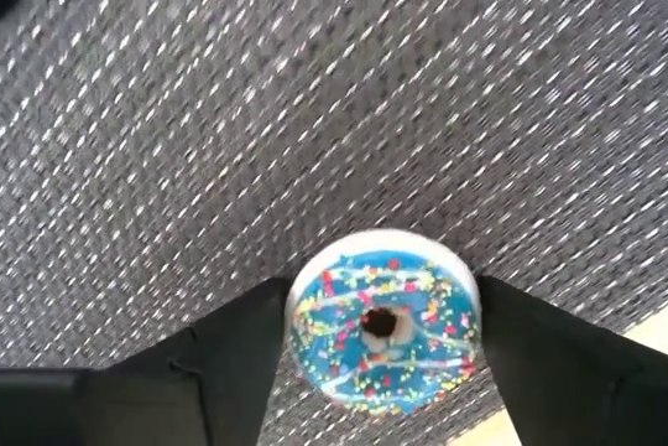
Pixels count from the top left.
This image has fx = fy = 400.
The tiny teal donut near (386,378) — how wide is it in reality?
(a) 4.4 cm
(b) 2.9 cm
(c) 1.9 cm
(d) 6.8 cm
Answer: (a) 4.4 cm
